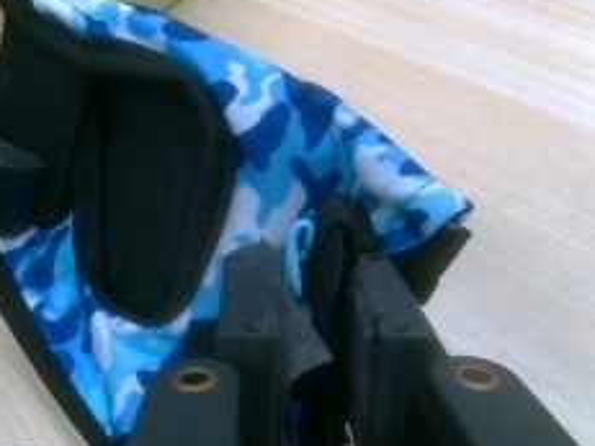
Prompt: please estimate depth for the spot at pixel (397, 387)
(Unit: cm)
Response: Approximately 7.3 cm

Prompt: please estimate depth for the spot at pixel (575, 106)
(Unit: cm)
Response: Approximately 18.2 cm

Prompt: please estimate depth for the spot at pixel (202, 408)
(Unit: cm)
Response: Approximately 6.0 cm

